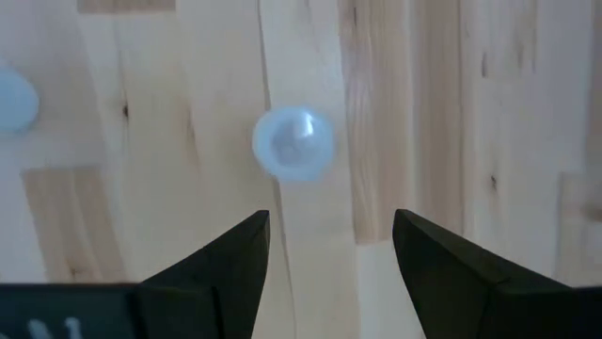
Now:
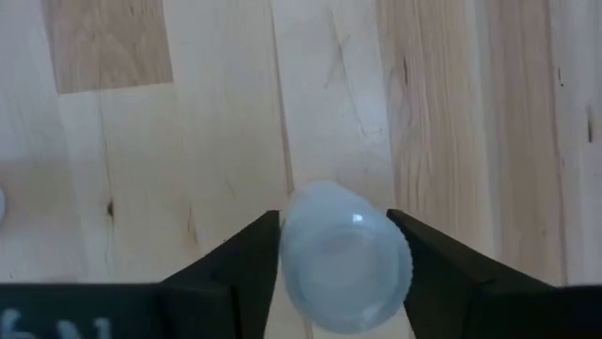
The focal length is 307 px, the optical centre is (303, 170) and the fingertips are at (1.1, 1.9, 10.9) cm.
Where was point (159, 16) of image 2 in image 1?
out of view
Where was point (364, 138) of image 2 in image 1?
[323, 69]
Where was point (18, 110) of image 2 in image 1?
[45, 24]
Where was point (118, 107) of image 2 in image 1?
[131, 29]
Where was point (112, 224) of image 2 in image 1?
[127, 124]
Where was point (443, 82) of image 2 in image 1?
[382, 26]
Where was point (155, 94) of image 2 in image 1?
[161, 20]
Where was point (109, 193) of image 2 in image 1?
[124, 99]
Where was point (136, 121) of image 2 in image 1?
[146, 42]
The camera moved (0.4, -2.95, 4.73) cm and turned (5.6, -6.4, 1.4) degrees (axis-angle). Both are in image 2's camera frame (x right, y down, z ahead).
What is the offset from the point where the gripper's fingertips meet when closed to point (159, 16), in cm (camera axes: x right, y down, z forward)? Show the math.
In image 1: out of view, so can't triangulate
Depth ≈ 12.5 cm
Right of the camera ≈ -6.0 cm
Down from the camera ≈ -6.4 cm
Offset = (right, down, depth) - fingertips = (-6.0, -6.4, 12.5) - (1.1, 1.9, 10.9) = (-7.1, -8.3, 1.6) cm
Between the fingers? no
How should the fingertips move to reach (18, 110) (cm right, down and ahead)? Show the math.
In image 1: (45, 24)
Lens distortion: small
Corrected for the turn = (45, 24) rotated by (-5.6, 6.4, -1.4) degrees = (104, 74)
Disparity in x = 104 - 18 = 86 px
Pixels from centre = 104 - 303 = -199 px
Depth = (focal length × move right - pixels from centre × move ahead) / disparity = (307 × 0.4 - (-199) × 4.73) / 86 = (122.8 - (-941.27)) / 86 = 1064.07 / 86 = 12.4 cm
Right of the camera ≈ -11.7 cm
Down from the camera ≈ -2.4 cm
Offset = (right, down, depth) - fingertips = (-11.7, -2.4, 12.4) - (1.1, 1.9, 10.9) = (-12.8, -4.3, 1.5) cm
Between the fingers? no
